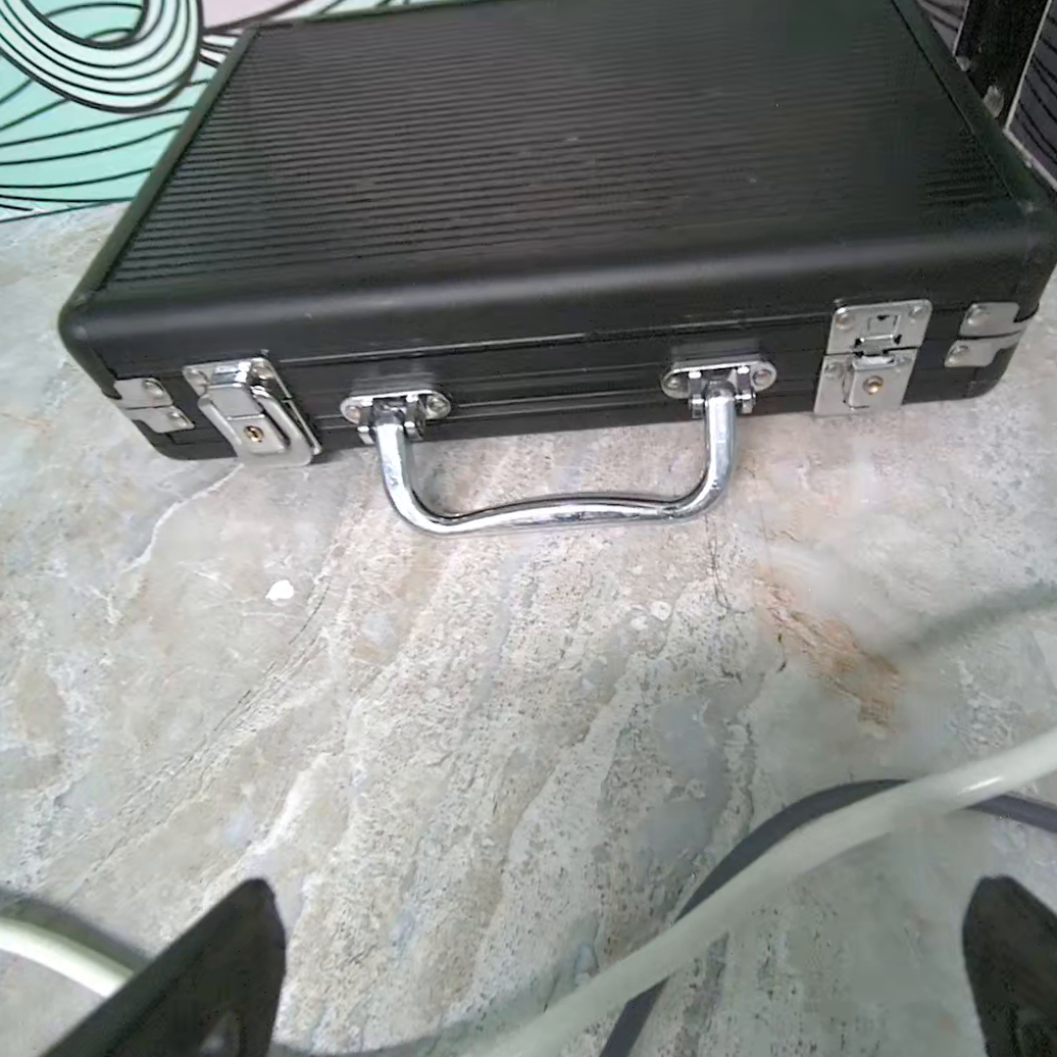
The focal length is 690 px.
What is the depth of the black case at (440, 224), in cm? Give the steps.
Physical size ≈ 29.5 cm
Edge pixels: (94, 261), (1021, 164)
Size in the image = √((1021 - 94)² + (261 - 164)²) = 932 px
Distance = focal length · physical size / size in the image = 690 · 29.5 / 932 = 21.8 cm
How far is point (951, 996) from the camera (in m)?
0.154
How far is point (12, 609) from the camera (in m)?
0.227
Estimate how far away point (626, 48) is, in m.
0.281
